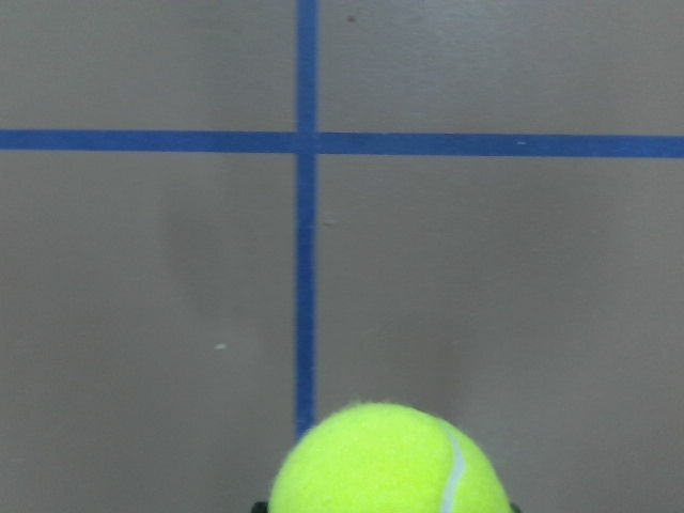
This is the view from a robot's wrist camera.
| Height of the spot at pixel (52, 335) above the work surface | 0.0 centimetres |
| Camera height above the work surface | 25.9 centimetres |
